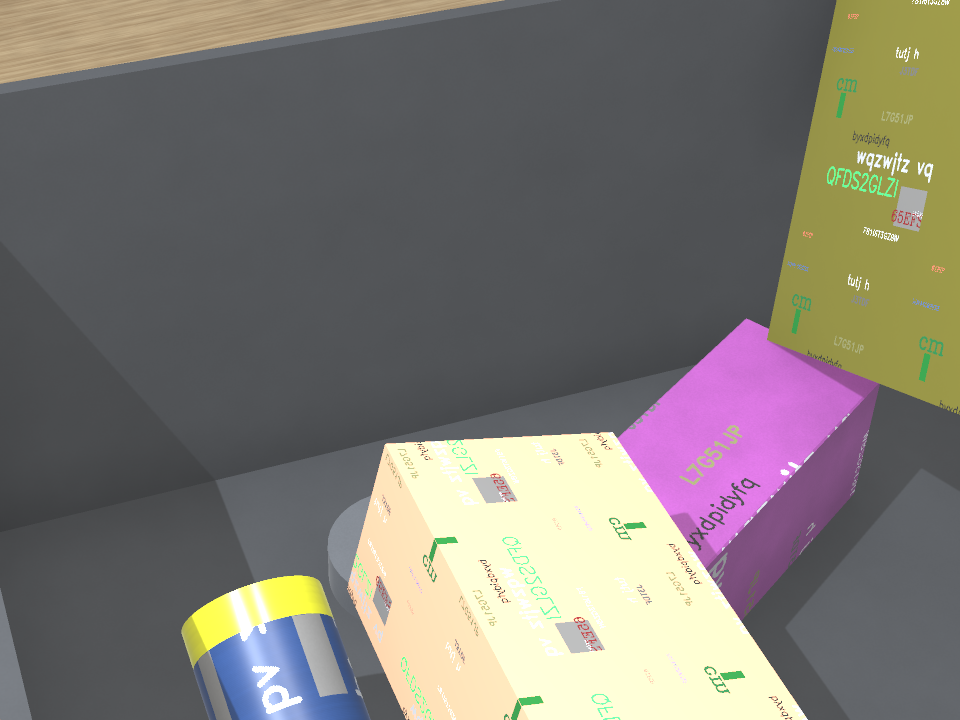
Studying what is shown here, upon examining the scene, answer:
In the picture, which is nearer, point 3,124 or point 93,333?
point 3,124

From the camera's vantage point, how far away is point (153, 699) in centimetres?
69.6

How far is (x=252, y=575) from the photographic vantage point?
2.454ft

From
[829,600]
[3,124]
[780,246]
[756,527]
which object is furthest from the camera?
[780,246]

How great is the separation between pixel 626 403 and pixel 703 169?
0.408 ft

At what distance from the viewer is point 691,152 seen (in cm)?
77.5

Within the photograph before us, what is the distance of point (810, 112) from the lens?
78.7 centimetres

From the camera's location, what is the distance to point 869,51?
72.1cm

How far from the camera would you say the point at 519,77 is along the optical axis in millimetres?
714

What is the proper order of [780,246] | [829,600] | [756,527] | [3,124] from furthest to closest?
[780,246] → [829,600] → [756,527] → [3,124]

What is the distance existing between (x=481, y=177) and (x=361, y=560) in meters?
0.201

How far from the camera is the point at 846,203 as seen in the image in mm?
725

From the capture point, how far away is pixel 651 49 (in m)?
0.731

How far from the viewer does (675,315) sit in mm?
837

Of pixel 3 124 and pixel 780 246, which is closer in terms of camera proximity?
pixel 3 124

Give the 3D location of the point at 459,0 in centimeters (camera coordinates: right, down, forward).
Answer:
(-3.2, -56.1, 271.0)

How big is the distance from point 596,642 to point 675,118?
0.993ft

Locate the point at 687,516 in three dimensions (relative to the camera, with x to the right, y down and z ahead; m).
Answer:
(0.082, 0.062, 0.685)

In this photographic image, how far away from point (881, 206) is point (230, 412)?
29.4 cm

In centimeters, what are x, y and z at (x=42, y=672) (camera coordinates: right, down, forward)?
(-17.7, 12.7, 70.4)

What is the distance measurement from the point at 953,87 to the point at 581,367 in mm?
240

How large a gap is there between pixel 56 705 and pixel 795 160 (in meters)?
0.404
